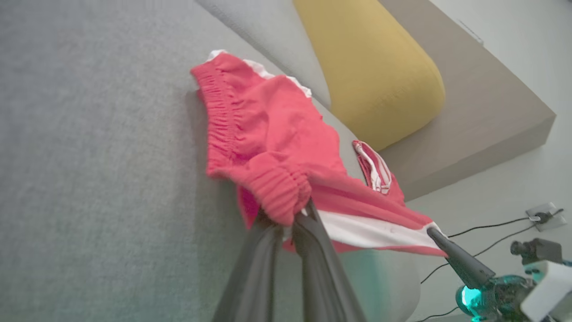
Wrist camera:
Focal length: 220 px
**Question:** Is the yellow cushion located at (375,67) less than 300 mm from the camera?
**Answer:** No.

**Question:** Work out how far the spot at pixel (90,172) is from the camera's viewpoint. Report lengths in millimeters.
**Answer:** 112 mm.

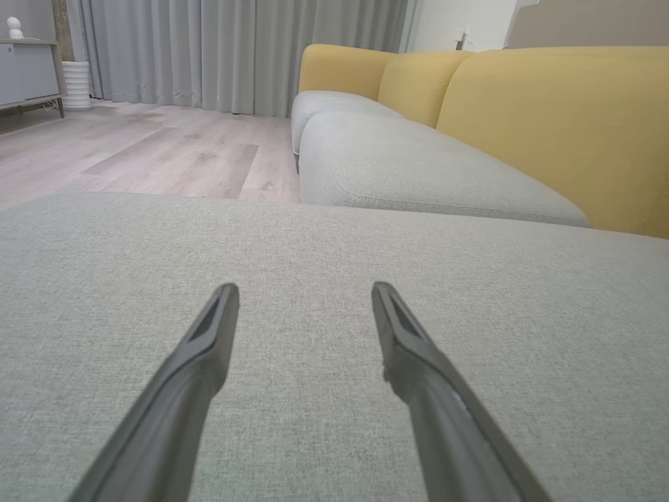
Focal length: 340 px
**Question:** Is the spot at pixel (33,92) less than 1000 mm from the camera?
**Answer:** No.

**Question:** Work out how far the spot at pixel (54,90) is from the camera's viewpoint. Report lengths in millimeters.
**Answer:** 2135 mm.

